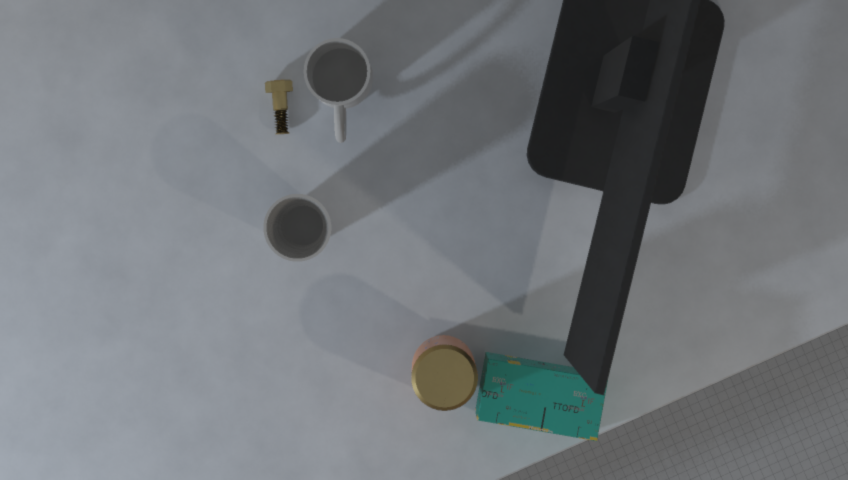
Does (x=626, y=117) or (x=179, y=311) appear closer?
(x=626, y=117)

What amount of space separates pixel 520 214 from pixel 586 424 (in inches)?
9.21

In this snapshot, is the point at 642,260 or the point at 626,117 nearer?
the point at 626,117

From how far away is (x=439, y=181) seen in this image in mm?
1989

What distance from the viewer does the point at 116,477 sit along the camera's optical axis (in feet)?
6.557

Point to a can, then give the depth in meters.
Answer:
[444, 373], 1.873 meters

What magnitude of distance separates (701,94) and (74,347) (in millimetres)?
708

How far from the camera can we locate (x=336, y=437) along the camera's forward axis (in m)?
1.997

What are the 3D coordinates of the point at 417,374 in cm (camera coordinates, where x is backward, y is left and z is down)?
(-187.3, 0.6, 13.3)

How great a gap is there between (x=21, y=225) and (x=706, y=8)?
2.465 feet

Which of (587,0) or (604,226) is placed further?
(587,0)

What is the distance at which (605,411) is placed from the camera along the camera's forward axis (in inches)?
78.62

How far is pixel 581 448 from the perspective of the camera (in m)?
2.681

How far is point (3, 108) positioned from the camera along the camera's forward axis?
198.6 cm

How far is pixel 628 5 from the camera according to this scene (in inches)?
77.71

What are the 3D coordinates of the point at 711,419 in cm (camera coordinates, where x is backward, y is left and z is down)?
(-268.0, -40.6, 25.4)

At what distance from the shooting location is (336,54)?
1981 millimetres

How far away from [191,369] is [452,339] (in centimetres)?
28.0

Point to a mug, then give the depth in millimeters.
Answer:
[338, 78], 1982 millimeters
